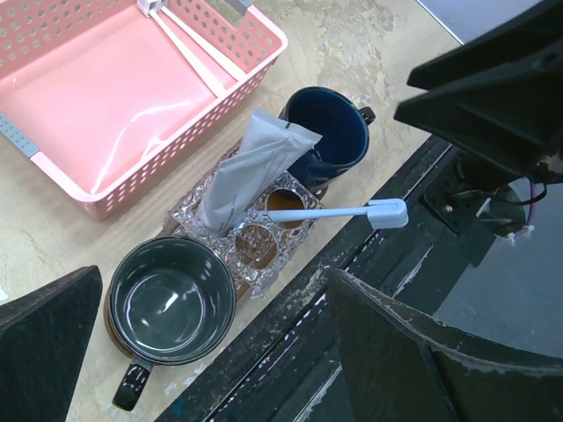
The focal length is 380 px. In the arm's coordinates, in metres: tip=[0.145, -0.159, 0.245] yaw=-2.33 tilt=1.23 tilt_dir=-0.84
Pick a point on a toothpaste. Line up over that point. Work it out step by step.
Toothpaste: pixel (245, 171)
Spot straight below the gripper: (166, 325)
Gap right in the picture ~ 0.033 m
Gap up in the picture ~ 0.083 m
Picture right, in the arm's axes = (cos(yaw), sin(yaw)) = (cos(-2.33), sin(-2.33)) = (-0.688, -0.725)
Picture up, in the arm's axes = (-sin(yaw), cos(yaw)) = (0.725, -0.688)
Move = gap right * picture right + gap up * picture up = 0.033 * (-0.688, -0.725) + 0.083 * (0.725, -0.688) = (0.037, -0.081) m
Target = tip + move = (0.145, -0.159) + (0.037, -0.081) = (0.182, -0.240) m
Length of the move = sqrt(0.037**2 + (-0.081)**2) = 0.089 m
Lined up to begin with (within 0.02 m)? 0.089 >= 0.02, so no
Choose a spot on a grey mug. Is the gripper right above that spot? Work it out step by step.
Grey mug: pixel (171, 299)
Spot straight below the gripper: (166, 325)
Gap right in the picture ~ 0.002 m
Gap up in the picture ~ 0.023 m
Picture right, in the arm's axes = (cos(yaw), sin(yaw)) = (cos(-2.33), sin(-2.33)) = (-0.688, -0.725)
Picture up, in the arm's axes = (-sin(yaw), cos(yaw)) = (0.725, -0.688)
Move = gap right * picture right + gap up * picture up = 0.002 * (-0.688, -0.725) + 0.023 * (0.725, -0.688) = (0.015, -0.017) m
Target = tip + move = (0.145, -0.159) + (0.015, -0.017) = (0.160, -0.176) m
Length of the move = sqrt(0.015**2 + (-0.017)**2) = 0.023 m
Lined up (within 0.02 m)? 0.023 >= 0.02, so no
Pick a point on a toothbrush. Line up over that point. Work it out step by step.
Toothbrush: pixel (329, 212)
Spot straight below the gripper: (166, 325)
Gap right in the picture ~ 0.116 m
Gap up in the picture ~ 0.083 m
Picture right, in the arm's axes = (cos(yaw), sin(yaw)) = (cos(-2.33), sin(-2.33)) = (-0.688, -0.725)
Picture up, in the arm's axes = (-sin(yaw), cos(yaw)) = (0.725, -0.688)
Move = gap right * picture right + gap up * picture up = 0.116 * (-0.688, -0.725) + 0.083 * (0.725, -0.688) = (-0.020, -0.141) m
Target = tip + move = (0.145, -0.159) + (-0.020, -0.141) = (0.125, -0.300) m
Length of the move = sqrt((-0.020)**2 + (-0.141)**2) = 0.142 m
Lined up to begin with (within 0.02 m)? 0.142 >= 0.02, so no
